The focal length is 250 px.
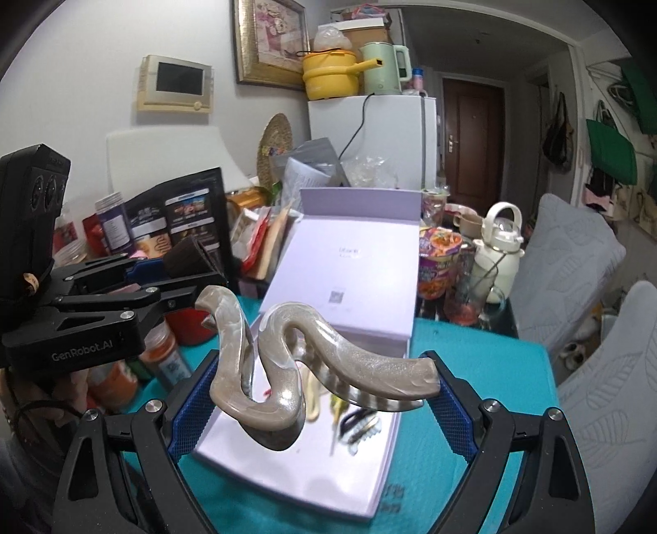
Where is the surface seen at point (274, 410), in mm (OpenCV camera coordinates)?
(-17, 45, 78)

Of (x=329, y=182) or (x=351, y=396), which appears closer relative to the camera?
(x=351, y=396)

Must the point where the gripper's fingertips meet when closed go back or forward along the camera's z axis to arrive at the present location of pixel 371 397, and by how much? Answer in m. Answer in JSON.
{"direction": "back", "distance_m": 0.035}

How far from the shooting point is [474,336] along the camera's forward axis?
34.6 centimetres

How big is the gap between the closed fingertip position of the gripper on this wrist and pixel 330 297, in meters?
0.231

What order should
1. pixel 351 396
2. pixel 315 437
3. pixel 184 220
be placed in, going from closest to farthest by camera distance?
pixel 351 396
pixel 315 437
pixel 184 220

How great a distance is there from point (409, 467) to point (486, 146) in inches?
153.00

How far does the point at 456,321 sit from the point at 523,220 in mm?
2987

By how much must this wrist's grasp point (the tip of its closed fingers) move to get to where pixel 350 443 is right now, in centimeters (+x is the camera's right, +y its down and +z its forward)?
(3.0, 14.9, 11.3)

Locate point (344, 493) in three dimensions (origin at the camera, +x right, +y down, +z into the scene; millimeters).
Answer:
(22, 221, 193)

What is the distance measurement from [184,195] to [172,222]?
0.171 feet

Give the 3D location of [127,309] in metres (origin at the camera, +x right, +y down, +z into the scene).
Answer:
(-0.094, 0.014, 0.094)

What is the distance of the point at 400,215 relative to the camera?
16.63 inches

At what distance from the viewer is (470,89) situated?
2.276 m

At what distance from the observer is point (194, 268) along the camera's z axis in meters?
0.137

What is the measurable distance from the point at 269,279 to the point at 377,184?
42.1 cm

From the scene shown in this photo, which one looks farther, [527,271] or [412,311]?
[527,271]

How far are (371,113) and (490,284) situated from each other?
775 mm

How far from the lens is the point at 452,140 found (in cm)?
285.5

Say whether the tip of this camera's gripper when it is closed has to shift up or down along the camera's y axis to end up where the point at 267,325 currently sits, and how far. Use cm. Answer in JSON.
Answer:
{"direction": "up", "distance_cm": 1.8}

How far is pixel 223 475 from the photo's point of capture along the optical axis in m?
0.209

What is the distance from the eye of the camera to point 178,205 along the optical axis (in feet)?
1.275

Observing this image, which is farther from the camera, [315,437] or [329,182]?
[329,182]

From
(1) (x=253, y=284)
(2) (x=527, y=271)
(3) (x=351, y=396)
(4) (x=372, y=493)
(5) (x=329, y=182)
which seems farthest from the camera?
(2) (x=527, y=271)

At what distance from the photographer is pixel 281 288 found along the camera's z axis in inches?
15.28

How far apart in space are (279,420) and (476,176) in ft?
12.999

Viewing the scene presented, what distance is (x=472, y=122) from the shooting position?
2.553m
